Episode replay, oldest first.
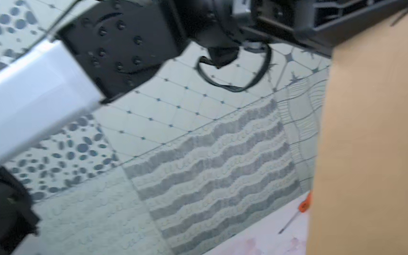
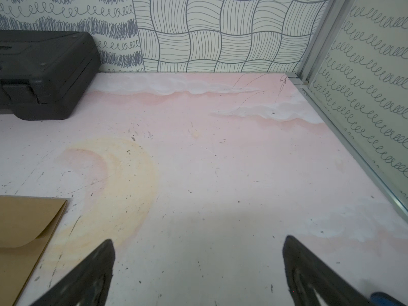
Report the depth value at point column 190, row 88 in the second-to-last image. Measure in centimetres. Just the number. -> 68.9
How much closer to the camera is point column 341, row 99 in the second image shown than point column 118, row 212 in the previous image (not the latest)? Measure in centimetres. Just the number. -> 37.3
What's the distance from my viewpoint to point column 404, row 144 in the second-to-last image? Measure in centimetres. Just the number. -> 14.4
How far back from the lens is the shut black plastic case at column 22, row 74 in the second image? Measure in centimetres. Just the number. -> 20.7
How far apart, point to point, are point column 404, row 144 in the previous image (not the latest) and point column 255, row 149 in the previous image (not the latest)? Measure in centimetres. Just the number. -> 61.9
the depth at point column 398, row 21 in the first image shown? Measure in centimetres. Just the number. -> 14.1
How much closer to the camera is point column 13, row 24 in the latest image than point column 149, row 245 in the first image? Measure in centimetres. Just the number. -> 47.1
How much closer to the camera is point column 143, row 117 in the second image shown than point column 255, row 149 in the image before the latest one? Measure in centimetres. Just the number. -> 48.8
